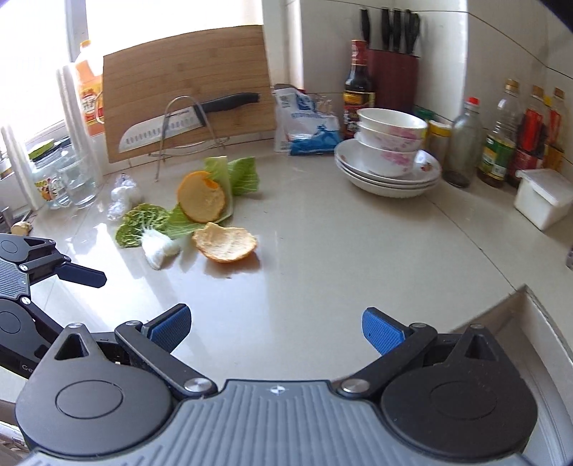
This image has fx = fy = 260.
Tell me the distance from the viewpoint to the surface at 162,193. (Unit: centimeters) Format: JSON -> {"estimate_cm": 44.3}
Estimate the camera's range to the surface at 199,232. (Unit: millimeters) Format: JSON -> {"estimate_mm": 307}
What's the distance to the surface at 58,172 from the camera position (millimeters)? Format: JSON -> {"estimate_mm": 372}
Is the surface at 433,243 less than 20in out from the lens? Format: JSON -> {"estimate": true}
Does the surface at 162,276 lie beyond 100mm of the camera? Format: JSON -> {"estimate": true}
